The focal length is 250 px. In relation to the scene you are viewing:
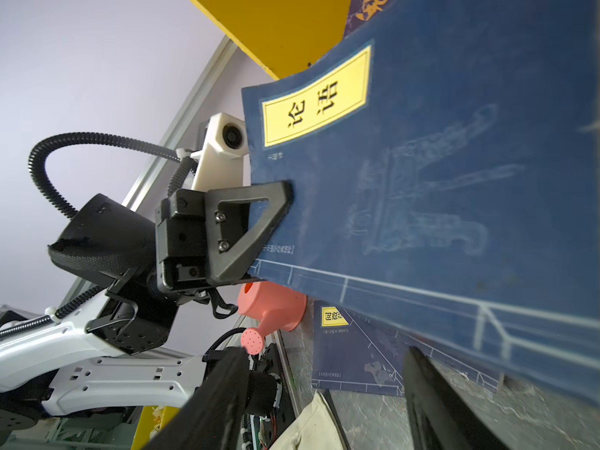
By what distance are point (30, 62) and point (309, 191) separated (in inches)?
26.46

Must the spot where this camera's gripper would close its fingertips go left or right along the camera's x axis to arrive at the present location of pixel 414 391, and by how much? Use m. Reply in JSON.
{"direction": "right", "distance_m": 0.030}

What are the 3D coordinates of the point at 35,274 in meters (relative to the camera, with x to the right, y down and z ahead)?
(-0.581, 0.101, 0.622)

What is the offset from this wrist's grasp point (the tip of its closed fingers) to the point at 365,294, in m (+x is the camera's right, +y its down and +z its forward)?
(0.017, -0.022, 0.001)

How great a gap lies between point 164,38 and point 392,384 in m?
0.708

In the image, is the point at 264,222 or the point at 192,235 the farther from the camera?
the point at 192,235

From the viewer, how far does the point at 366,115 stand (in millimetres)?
115

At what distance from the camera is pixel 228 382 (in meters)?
0.079

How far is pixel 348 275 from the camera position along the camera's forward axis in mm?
108

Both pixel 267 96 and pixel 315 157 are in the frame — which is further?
pixel 267 96

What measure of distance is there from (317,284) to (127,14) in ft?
2.171

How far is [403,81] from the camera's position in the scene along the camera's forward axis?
98 millimetres

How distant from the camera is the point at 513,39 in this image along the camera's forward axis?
64 mm

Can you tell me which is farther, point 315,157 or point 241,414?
point 315,157

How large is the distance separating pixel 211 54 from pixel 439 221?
638mm

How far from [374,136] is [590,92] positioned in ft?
0.226

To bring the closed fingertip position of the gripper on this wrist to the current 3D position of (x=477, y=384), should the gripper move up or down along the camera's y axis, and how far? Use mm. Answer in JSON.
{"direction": "down", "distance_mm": 108}

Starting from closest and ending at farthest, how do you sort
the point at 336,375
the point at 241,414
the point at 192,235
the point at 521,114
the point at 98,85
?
the point at 521,114 < the point at 241,414 < the point at 192,235 < the point at 336,375 < the point at 98,85

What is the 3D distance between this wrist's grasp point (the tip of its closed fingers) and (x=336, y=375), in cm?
34.4

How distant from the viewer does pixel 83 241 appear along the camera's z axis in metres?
0.219

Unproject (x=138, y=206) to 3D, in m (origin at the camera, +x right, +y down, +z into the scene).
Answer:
(-0.360, -0.039, 0.605)

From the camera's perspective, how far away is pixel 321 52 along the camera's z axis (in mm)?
290

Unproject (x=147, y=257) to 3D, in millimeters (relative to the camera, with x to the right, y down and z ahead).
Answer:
(-135, 27, 242)

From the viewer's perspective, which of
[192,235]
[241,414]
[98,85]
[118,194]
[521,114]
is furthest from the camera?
[118,194]

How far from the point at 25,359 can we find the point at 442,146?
47.2 cm

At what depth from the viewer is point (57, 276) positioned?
631 mm

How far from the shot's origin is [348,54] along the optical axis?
4.99 inches
